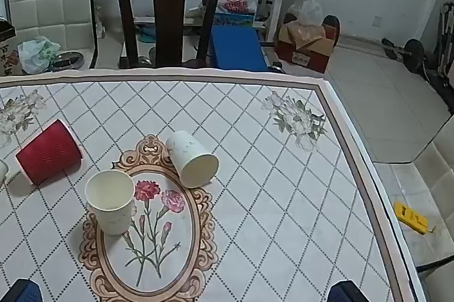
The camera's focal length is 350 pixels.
Input: In this wrist-camera shot, is the white cup at x=192, y=159 to the right or the left of the red ribbed cup at x=49, y=159?
Output: Right.
Input: Which direction, right or left, would a robot push the white cup at x=192, y=159 to get it to the cream cup at x=109, y=200?
Output: Left.
Input: With the gripper fingers opening to 12 centimeters, is the cream cup at x=109, y=200 too wide to fit between them? Return a boolean.
Output: False
Input: Looking at this image, is the white cup at x=192, y=159 narrow enough for a gripper whose fingers open to 3 centimeters? Return a boolean.
Output: False
